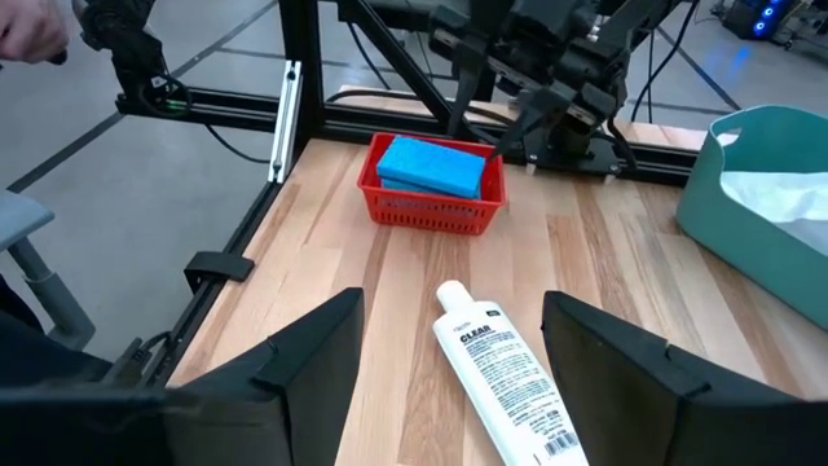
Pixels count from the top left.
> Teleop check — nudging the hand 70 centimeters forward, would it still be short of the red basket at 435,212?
No
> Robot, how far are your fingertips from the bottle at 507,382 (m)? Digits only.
0.228
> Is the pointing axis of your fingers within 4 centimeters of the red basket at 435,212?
No
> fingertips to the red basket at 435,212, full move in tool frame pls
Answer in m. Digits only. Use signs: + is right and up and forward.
[0.011, -0.080, 0.334]
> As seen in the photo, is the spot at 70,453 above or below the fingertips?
Below
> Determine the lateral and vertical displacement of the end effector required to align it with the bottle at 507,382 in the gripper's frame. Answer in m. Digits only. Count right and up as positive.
[0.058, -0.155]
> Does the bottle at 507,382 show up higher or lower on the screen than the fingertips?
Lower
